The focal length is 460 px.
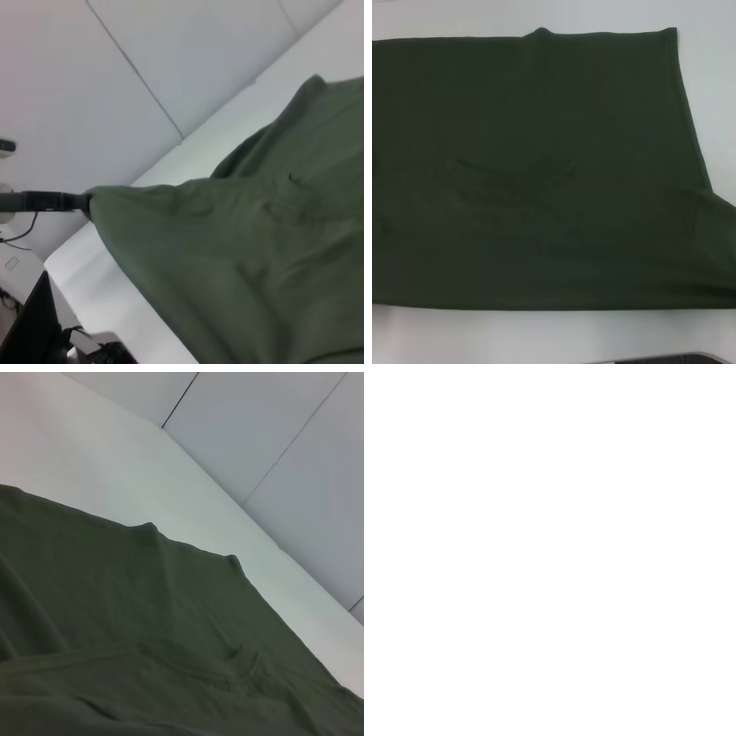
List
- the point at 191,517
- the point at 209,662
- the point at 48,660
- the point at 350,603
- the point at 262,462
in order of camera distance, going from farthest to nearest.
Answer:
the point at 262,462
the point at 350,603
the point at 191,517
the point at 209,662
the point at 48,660

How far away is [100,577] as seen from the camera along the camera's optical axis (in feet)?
1.463

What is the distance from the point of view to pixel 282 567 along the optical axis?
3.161 ft

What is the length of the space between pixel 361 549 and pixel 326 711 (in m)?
0.624

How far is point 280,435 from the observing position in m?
1.210

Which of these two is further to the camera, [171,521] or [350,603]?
[350,603]

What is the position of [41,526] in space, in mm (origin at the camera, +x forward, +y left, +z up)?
(452, 137, 26)

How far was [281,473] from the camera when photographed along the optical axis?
1.198m

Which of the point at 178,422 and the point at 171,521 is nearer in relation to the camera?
the point at 171,521

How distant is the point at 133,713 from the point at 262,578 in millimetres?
521

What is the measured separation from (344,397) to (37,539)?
93.9cm

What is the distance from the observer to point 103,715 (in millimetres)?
297

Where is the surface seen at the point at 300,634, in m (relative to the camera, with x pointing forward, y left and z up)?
(0.693, -0.176, -0.119)

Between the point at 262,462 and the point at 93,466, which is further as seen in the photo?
the point at 262,462

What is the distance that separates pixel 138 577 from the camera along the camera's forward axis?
0.501 meters

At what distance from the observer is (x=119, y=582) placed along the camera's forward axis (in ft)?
1.516

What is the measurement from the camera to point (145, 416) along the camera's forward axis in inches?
54.25

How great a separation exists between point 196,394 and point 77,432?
654 mm

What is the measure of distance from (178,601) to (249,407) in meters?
0.901

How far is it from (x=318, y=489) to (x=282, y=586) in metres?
0.394

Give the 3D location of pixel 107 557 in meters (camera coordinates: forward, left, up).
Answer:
(0.490, 0.080, -0.004)

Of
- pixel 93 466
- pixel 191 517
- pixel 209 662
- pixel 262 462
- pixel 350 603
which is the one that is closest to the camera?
pixel 209 662

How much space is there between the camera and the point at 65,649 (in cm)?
32.9
